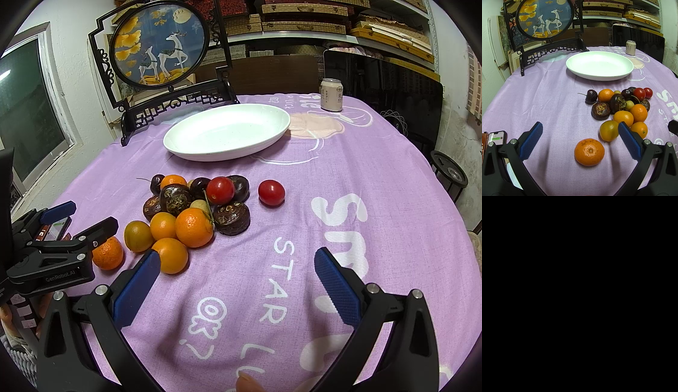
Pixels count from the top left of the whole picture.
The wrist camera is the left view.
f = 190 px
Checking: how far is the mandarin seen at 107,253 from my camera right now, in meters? 0.165
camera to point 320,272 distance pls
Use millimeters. 99
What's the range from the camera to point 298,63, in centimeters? 88.2
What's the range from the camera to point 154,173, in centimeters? 31.6
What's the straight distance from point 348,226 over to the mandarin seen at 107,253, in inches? 10.6
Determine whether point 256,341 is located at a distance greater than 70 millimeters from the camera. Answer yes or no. yes
